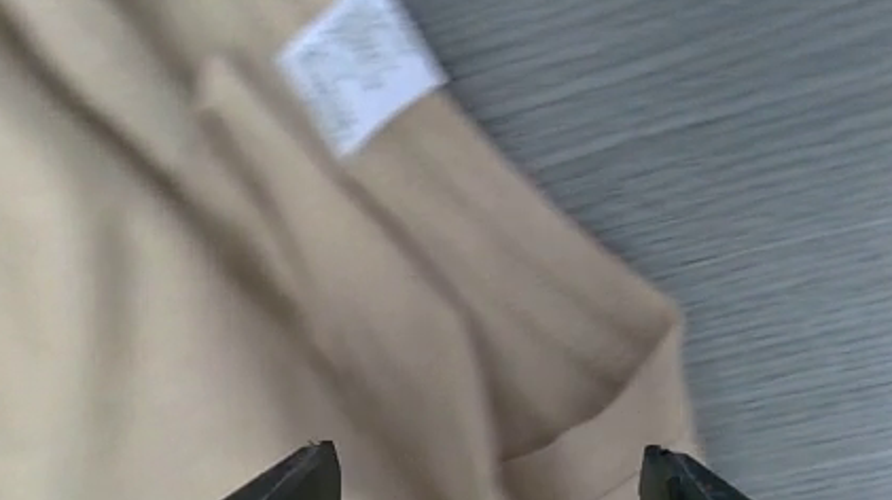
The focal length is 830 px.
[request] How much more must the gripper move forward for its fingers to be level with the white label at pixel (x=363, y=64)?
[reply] ~3.6 in
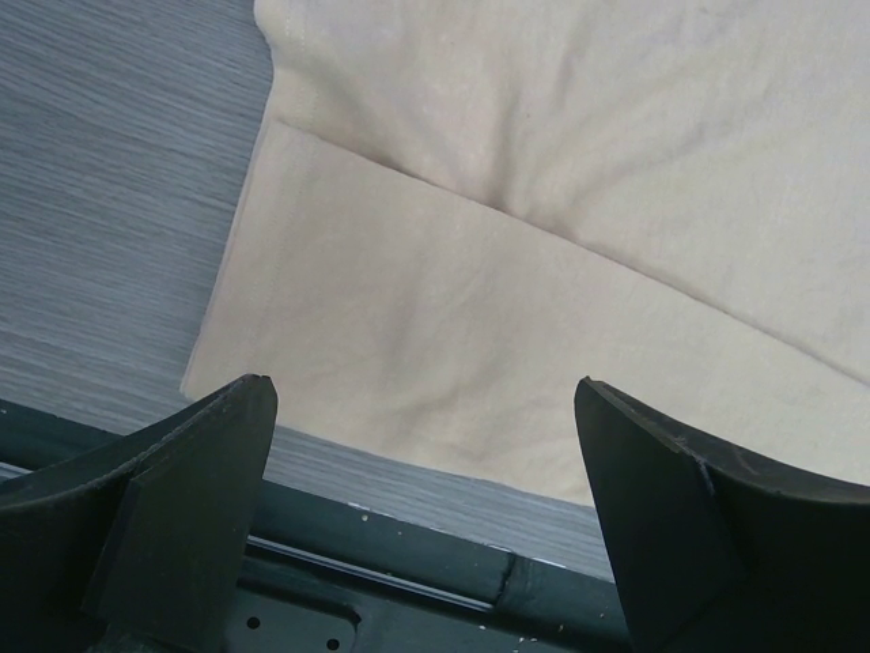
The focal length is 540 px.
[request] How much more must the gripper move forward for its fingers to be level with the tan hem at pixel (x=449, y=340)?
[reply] ~3.0 in
